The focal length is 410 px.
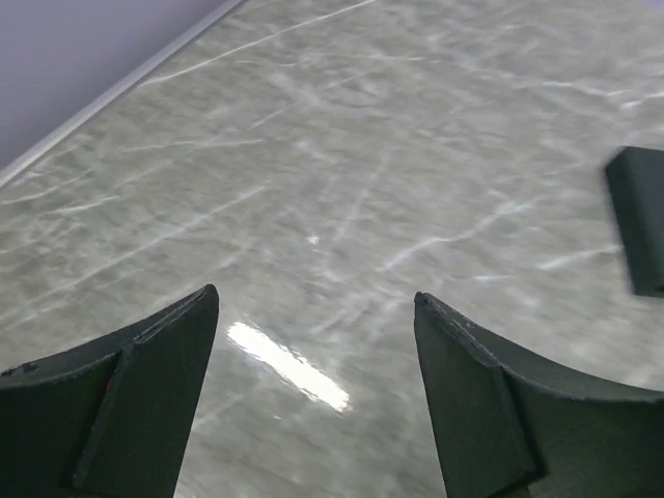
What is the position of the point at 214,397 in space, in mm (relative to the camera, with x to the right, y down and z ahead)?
(-60, 75, 207)

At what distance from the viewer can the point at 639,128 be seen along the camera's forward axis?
316mm

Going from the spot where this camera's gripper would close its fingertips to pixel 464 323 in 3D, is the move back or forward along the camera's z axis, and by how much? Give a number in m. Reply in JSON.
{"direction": "back", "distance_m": 0.039}

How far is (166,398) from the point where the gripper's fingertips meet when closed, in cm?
6.1

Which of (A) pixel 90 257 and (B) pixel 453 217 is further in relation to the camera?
(B) pixel 453 217

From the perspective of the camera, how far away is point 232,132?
0.286m

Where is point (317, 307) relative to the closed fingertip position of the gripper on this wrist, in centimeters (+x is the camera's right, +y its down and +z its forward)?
(-0.1, 1.4, 8.3)

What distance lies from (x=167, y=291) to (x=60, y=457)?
0.173 meters

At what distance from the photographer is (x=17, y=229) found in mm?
242

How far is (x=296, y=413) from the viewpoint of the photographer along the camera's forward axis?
0.677 feet

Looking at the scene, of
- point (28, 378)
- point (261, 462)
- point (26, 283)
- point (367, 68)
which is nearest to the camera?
point (28, 378)

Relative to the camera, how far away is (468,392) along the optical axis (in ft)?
0.302

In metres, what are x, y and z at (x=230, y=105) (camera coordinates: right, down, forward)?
(-0.073, -0.108, 0.298)

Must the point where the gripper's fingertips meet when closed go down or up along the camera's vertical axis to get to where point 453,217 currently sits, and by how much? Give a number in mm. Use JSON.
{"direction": "up", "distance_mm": 40}

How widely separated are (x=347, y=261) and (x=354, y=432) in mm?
95

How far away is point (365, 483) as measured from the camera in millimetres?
194

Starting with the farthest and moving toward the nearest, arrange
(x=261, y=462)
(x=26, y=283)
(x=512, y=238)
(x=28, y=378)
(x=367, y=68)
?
(x=367, y=68), (x=512, y=238), (x=26, y=283), (x=261, y=462), (x=28, y=378)

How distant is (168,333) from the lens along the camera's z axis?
10.6 cm

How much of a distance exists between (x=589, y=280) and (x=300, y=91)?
0.784ft

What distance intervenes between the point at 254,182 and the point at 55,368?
0.204m

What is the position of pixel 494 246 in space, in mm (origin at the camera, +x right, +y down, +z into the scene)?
(104, -3, 258)

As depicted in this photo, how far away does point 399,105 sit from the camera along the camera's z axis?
30.9 centimetres

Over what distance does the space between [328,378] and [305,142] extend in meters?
0.161

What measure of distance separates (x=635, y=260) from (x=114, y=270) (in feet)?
1.035

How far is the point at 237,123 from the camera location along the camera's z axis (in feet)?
0.951

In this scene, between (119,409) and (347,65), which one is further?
(347,65)

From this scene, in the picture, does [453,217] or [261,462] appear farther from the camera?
[453,217]
